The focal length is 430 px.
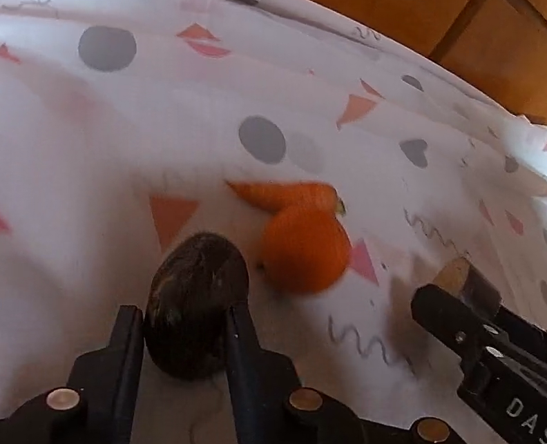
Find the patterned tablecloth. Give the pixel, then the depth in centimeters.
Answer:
(61,153), 15.9 centimeters

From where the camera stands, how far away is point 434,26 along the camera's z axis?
1.363 feet

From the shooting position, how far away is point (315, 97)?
0.260m

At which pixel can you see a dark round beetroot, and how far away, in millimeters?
(195, 302), 117 millimeters

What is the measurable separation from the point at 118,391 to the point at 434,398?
0.564 ft

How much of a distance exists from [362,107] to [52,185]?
202mm

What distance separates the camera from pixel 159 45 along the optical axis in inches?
8.14

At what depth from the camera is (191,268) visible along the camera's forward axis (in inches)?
4.75

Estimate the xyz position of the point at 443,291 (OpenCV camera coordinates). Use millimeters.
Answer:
(79, 31, 182)

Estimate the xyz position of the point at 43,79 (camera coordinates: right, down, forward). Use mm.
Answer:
(-108, -69, 173)

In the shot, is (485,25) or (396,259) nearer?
(396,259)

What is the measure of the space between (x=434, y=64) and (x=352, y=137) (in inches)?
9.49

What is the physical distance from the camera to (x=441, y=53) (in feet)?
1.465

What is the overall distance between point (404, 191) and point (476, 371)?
0.178 m

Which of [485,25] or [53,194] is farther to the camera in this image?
[485,25]

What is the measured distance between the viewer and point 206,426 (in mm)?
129

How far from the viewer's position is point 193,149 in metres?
0.206

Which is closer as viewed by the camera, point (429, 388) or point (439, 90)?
point (429, 388)

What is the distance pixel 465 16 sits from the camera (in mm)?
410
